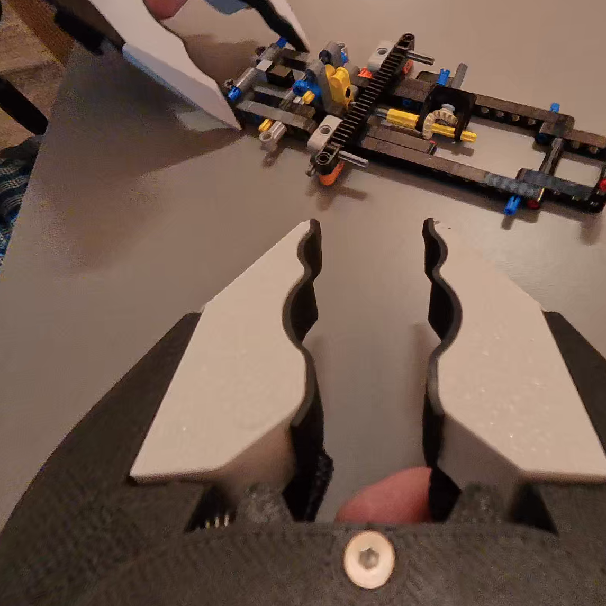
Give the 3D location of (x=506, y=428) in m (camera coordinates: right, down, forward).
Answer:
(0.033, 0.020, 0.066)

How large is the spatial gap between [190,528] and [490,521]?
4.0 centimetres

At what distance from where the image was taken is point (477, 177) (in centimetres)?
18.0

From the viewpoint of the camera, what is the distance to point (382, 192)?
7.99 inches

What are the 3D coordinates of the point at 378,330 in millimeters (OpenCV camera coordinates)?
(33, 11, 177)

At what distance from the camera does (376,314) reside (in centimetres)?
18.0

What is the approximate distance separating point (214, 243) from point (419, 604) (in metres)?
0.191

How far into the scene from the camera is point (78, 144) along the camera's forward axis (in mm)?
278

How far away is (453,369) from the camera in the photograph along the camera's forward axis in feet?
0.253

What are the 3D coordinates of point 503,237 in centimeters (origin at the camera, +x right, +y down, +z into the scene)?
(9.0, -2.9, 17.5)

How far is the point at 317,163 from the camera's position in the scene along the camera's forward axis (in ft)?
0.646

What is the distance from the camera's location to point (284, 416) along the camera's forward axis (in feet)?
0.241

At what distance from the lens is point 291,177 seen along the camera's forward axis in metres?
0.222

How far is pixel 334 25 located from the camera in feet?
0.866
